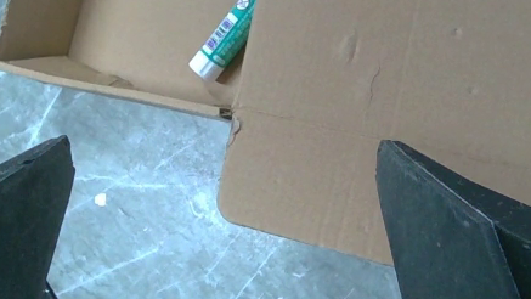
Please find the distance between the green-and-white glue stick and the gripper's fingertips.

17.7 cm

